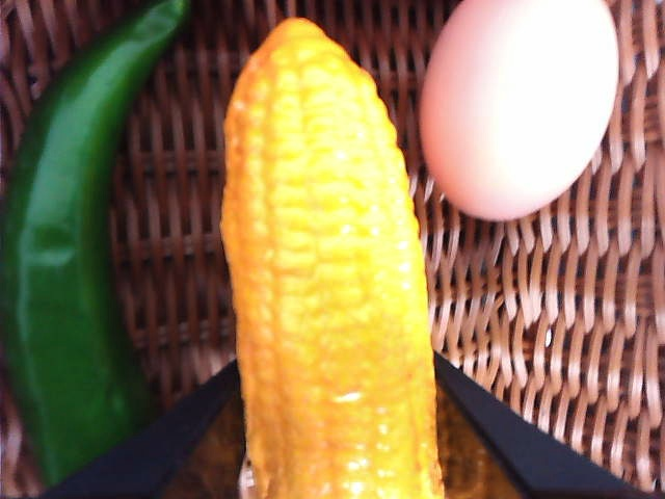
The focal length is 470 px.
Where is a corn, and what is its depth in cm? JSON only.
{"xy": [327, 282], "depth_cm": 8.2}
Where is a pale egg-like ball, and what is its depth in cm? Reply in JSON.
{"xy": [520, 104], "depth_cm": 10.7}
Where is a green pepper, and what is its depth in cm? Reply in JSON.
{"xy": [62, 270], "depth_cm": 9.7}
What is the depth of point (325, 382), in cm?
8.1
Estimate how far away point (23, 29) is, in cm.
11.4
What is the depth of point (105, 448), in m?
0.099
